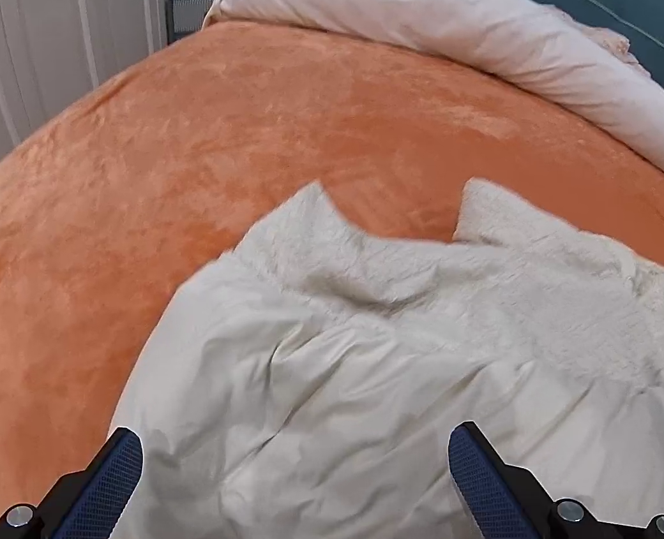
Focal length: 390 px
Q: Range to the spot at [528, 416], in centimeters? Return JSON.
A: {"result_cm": 13.1}
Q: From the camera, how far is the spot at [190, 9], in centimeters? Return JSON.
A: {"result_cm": 132.8}
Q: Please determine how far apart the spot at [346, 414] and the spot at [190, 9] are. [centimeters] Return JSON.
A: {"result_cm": 177.2}
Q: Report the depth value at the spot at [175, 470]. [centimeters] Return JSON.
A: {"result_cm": 11.6}
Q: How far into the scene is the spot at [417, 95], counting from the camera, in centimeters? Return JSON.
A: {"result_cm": 53.3}
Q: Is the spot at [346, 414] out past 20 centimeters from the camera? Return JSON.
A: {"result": false}
